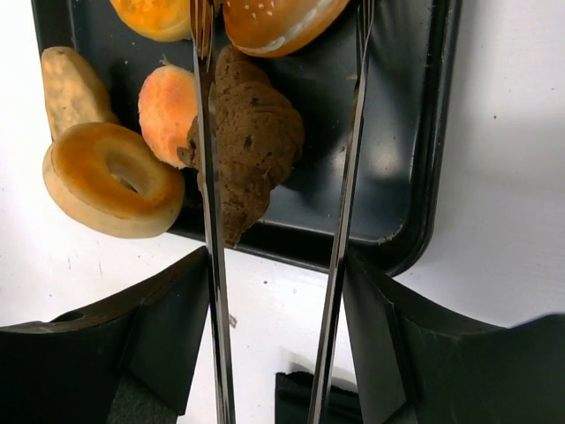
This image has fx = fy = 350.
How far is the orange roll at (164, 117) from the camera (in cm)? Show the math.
Actual size ≈ 6.3 cm
Opposite edges: (156, 157), (176, 66)
Size in pixels = √((176 − 156)² + (157 − 66)²) = 93 px
Depth = focal length × actual size / size in pixels = 350 × 6.3 / 93 = 23.7 cm
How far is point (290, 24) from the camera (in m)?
0.172
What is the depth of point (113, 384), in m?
0.065
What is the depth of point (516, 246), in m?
0.175
